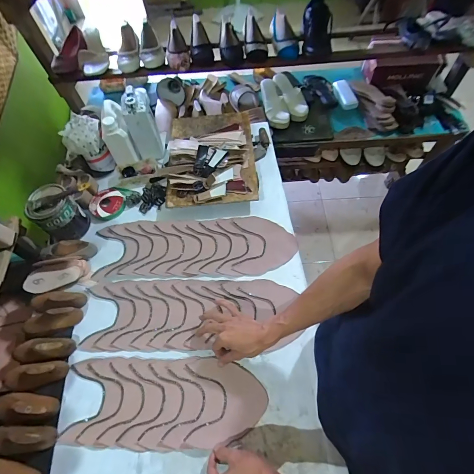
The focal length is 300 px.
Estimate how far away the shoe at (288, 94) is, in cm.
120.1
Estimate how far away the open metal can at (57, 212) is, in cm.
78.8
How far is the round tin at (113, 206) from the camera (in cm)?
86.7
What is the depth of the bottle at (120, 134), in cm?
88.7
